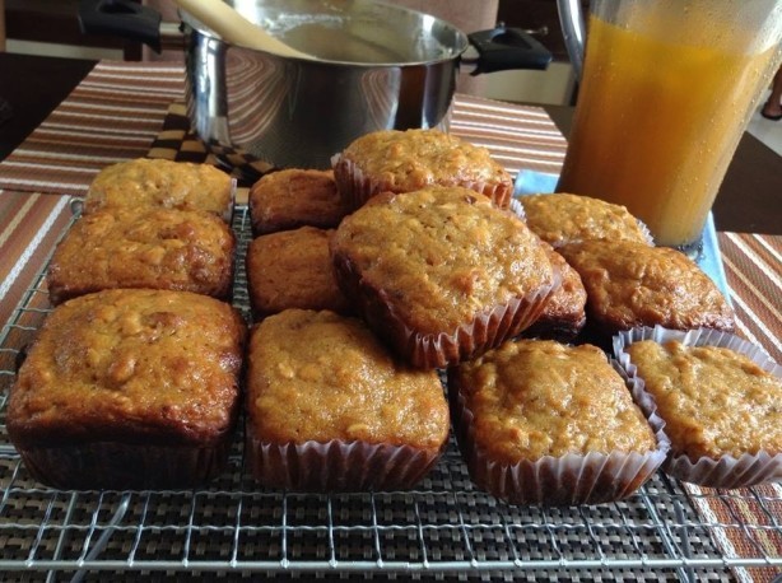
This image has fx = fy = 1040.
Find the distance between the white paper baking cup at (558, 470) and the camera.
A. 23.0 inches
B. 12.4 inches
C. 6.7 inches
B
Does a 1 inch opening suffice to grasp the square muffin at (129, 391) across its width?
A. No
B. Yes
A
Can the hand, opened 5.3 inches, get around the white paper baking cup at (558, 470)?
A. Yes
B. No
A
